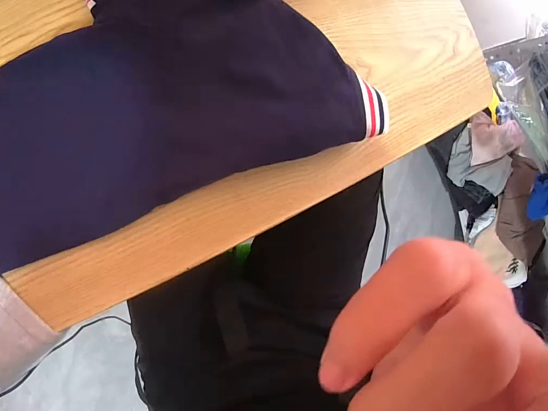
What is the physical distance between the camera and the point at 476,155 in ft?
3.305

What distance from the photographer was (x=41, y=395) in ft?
3.089

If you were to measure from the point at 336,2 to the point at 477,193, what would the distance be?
1.023 meters

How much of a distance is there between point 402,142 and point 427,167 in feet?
3.298

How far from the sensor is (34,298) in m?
0.254

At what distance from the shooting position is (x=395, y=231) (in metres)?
1.161

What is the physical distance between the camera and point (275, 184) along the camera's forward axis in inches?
12.17

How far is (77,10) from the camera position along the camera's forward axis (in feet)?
0.793

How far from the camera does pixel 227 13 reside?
0.256 metres

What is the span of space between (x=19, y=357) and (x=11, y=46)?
0.337 meters

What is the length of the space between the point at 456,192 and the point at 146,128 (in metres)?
1.164

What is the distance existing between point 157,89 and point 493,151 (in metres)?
1.170

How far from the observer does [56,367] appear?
93.9 cm

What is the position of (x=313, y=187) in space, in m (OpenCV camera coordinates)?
(0.039, -0.018, 0.320)

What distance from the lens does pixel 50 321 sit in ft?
0.853

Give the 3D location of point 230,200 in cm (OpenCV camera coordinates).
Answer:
(-4.0, -0.5, 29.9)

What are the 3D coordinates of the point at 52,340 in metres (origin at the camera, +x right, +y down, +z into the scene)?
(-0.221, 0.139, 0.261)

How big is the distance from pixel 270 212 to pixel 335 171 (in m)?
0.077
